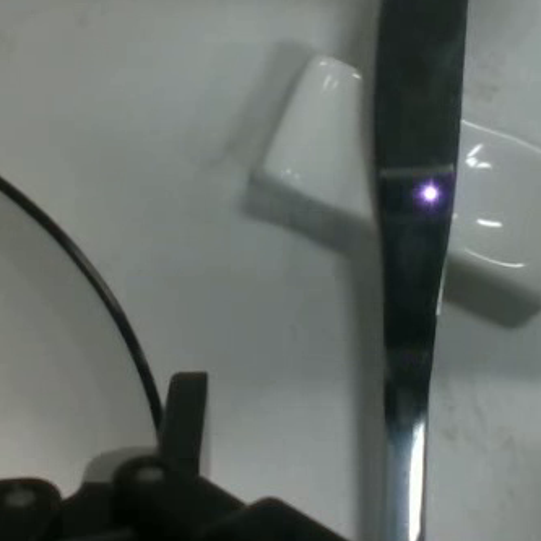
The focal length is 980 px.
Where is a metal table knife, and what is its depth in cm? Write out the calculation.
Pixel: (421, 46)
Edges: (375, 192), (453, 197)
Span in pixels = √((453 − 375)² + (197 − 192)²) = 78 px
Actual span ≈ 1.6 cm
Distance from the camera = focal length × actual span ÷ span in pixels = 980 × 1.6 ÷ 78 = 20.1 cm
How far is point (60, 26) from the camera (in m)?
0.23
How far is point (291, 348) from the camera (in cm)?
22.1
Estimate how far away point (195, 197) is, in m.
0.23
